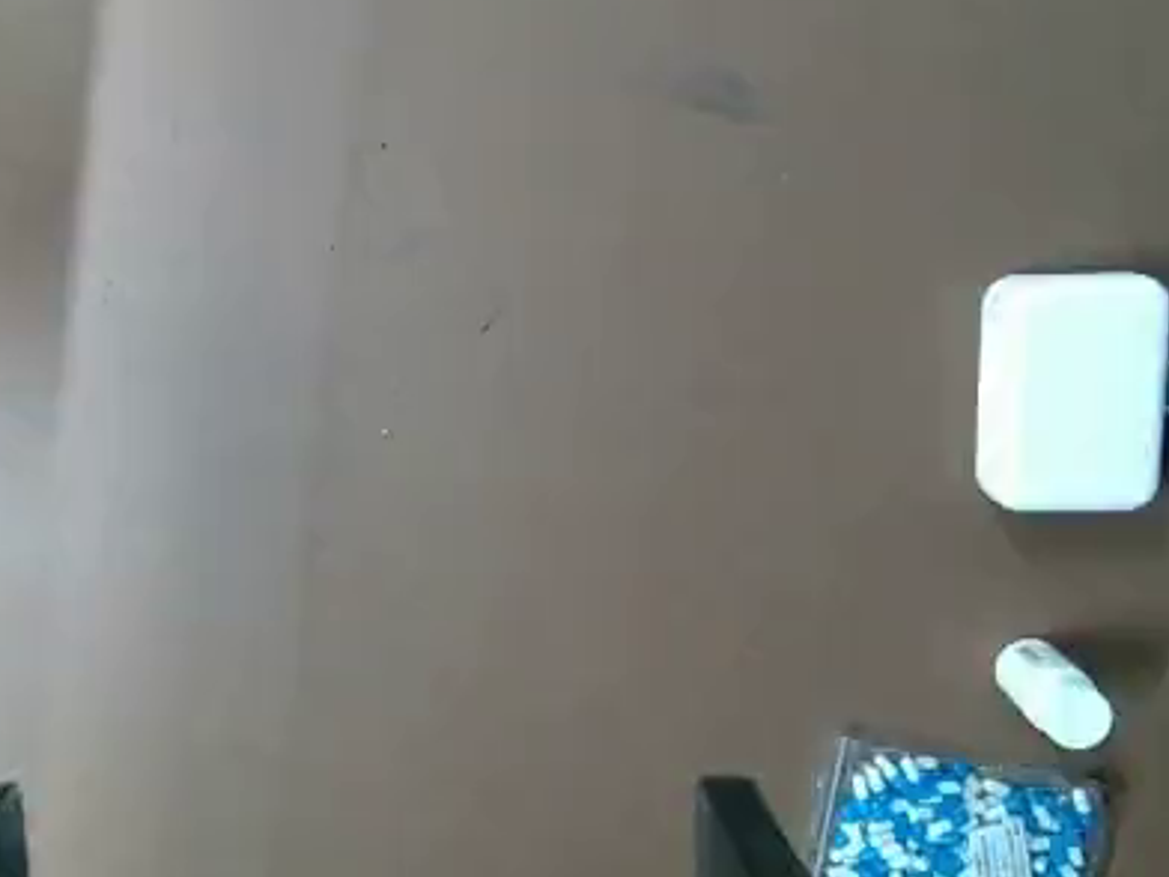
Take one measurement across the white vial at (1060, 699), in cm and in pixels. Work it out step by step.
Real size ≈ 6.1 cm
Endpoints: (1006, 645), (1101, 740)
Apparent size = √((1101 − 1006)² + (740 − 645)²) = 134 px
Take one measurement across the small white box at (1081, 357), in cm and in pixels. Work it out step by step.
Real size ≈ 10.7 cm
Endpoints: (1081, 275), (1081, 511)
Apparent size = 511 − 275 = 236 px
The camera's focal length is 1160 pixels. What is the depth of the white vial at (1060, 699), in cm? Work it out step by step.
Depth = focal length × real size / apparent size = 1160 × 6.1 / 134 = 52.8 cm
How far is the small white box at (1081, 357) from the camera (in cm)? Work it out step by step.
Depth = focal length × real size / apparent size = 1160 × 10.7 / 236 = 52.6 cm
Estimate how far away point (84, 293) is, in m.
0.58
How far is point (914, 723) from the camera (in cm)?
58.2
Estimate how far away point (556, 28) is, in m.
0.54
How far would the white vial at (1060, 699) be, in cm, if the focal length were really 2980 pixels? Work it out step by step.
Depth = focal length × real size / apparent size = 2980 × 6.1 / 134 = 135.7 cm
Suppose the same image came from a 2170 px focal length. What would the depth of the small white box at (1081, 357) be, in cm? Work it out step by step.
Depth = focal length × real size / apparent size = 2170 × 10.7 / 236 = 98.4 cm
